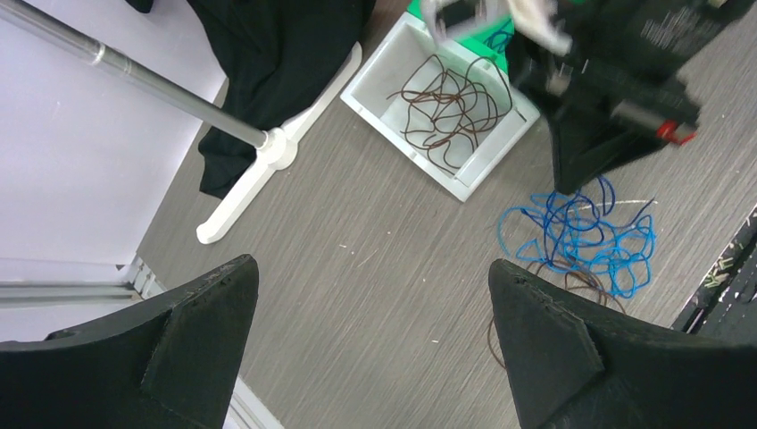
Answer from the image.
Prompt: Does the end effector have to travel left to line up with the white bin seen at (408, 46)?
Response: No

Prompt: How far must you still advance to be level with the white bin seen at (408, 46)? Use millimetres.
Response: 356

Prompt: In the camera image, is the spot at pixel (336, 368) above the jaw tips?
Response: No

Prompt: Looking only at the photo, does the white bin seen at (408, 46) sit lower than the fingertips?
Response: No

